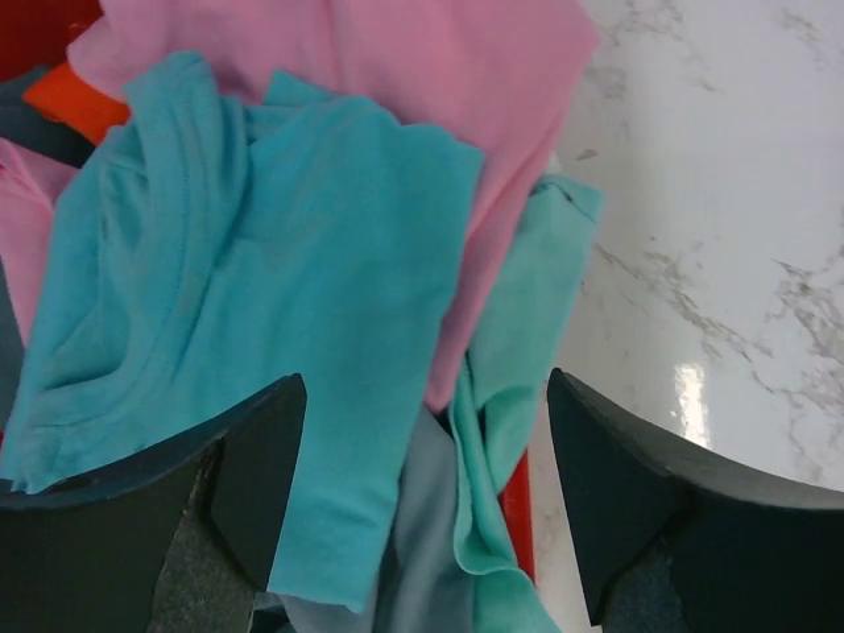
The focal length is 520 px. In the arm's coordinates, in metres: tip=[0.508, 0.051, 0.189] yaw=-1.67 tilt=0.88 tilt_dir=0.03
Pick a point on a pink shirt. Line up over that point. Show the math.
Pink shirt: at (396, 65)
Where the gripper would land: (452, 361)
Offset right in the image ≈ -0.023 m
Offset up in the image ≈ 0.126 m
Image right, in the arm's axes = (cos(yaw), sin(yaw)) = (cos(-1.67), sin(-1.67)) = (-0.099, -0.995)
Image up, in the arm's axes = (-sin(yaw), cos(yaw)) = (0.995, -0.099)
Move = offset right × image right + offset up × image up = -0.023 × (-0.099, -0.995) + 0.126 × (0.995, -0.099) = (0.128, 0.010) m
Goal = tip + move = (0.508, 0.051) + (0.128, 0.010) = (0.636, 0.061) m
Distance to move = √(0.128² + 0.010²) = 0.128 m
Lined up already (within 0.02 m)? 0.128 ≥ 0.02, so no
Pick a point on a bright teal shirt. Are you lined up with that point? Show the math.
Bright teal shirt: at (264, 264)
Where the gripper would land: (452, 361)
Offset right in the image ≈ -0.069 m
Offset up in the image ≈ 0.040 m
Image right, in the arm's axes = (cos(yaw), sin(yaw)) = (cos(-1.67), sin(-1.67)) = (-0.099, -0.995)
Image up, in the arm's axes = (-sin(yaw), cos(yaw)) = (0.995, -0.099)
Move = offset right × image right + offset up × image up = -0.069 × (-0.099, -0.995) + 0.040 × (0.995, -0.099) = (0.047, 0.065) m
Goal = tip + move = (0.508, 0.051) + (0.047, 0.065) = (0.555, 0.116) m
Distance to move = √(0.047² + 0.065²) = 0.080 m
Lined up (within 0.02 m)? 0.080 ≥ 0.02, so no
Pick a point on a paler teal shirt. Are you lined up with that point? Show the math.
Paler teal shirt: at (528, 317)
Where the gripper would land: (452, 361)
Offset right in the image ≈ 0.032 m
Offset up in the image ≈ 0.018 m
Image right, in the arm's axes = (cos(yaw), sin(yaw)) = (cos(-1.67), sin(-1.67)) = (-0.099, -0.995)
Image up, in the arm's axes = (-sin(yaw), cos(yaw)) = (0.995, -0.099)
Move = offset right × image right + offset up × image up = 0.032 × (-0.099, -0.995) + 0.018 × (0.995, -0.099) = (0.015, -0.034) m
Goal = tip + move = (0.508, 0.051) + (0.015, -0.034) = (0.523, 0.017) m
Distance to move = √(0.015² + (-0.034)²) = 0.037 m
Lined up (within 0.02 m)? 0.037 ≥ 0.02, so no
